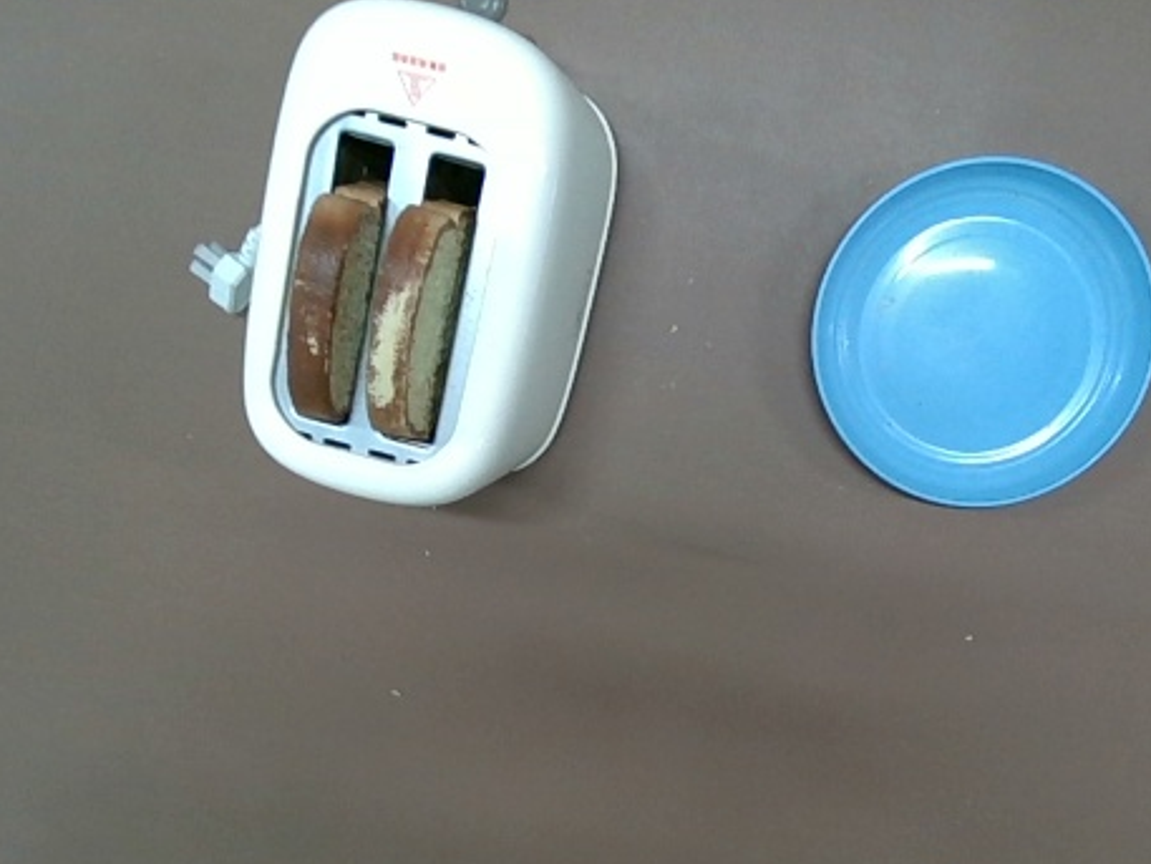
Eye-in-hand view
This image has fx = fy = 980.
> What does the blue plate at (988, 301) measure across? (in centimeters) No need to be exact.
20 cm
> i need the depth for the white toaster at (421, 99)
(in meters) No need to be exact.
0.42 m
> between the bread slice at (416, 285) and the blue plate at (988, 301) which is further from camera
the blue plate
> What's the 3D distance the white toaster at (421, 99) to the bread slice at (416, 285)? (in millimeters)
89 mm
